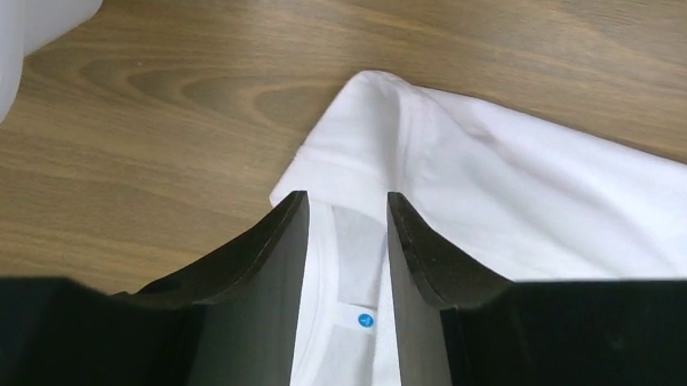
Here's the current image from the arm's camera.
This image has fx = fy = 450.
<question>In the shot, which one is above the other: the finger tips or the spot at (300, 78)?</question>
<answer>the spot at (300, 78)</answer>
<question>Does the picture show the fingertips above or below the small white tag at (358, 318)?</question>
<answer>above</answer>
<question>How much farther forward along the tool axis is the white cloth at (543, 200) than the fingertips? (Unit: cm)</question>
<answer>about 4.1 cm</answer>
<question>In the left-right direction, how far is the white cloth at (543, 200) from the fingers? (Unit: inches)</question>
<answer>right: 3.8 in</answer>
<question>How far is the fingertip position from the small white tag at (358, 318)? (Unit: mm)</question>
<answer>about 126 mm</answer>
